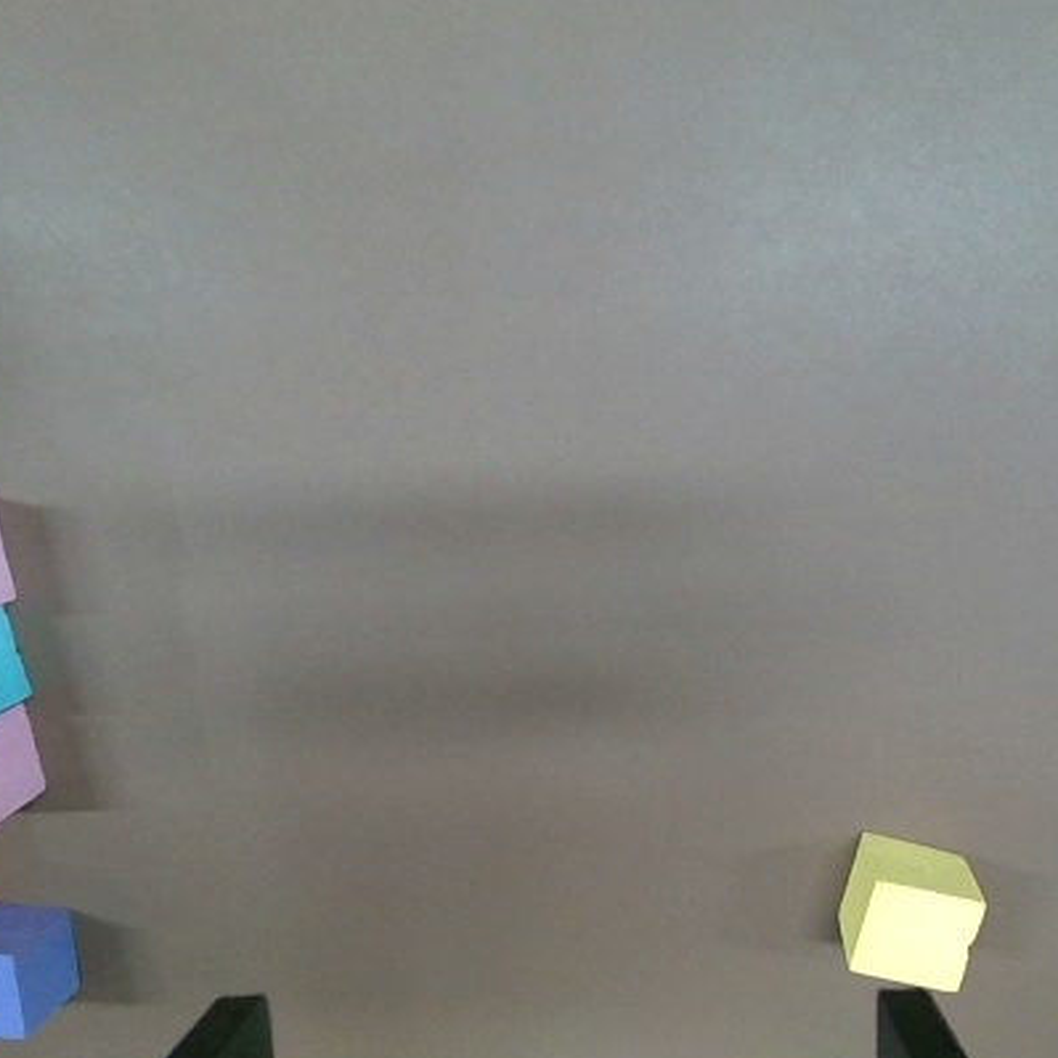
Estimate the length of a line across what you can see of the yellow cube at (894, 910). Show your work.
Physical span ≈ 7.7 cm
Endpoints: (843, 897), (976, 931)
Span in pixels = sqrt((976 - 843)^2 + (931 - 897)^2) = 137 px
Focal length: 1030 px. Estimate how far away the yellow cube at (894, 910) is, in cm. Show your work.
Distance = focal length * physical span / span in pixels = 1030 * 7.7 / 137 = 57.9 cm
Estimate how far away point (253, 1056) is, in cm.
14.4
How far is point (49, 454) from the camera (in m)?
0.588
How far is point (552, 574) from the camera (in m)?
0.584
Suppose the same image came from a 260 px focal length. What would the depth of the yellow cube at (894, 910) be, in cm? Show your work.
Distance = focal length * physical span / span in pixels = 260 * 7.7 / 137 = 14.6 cm
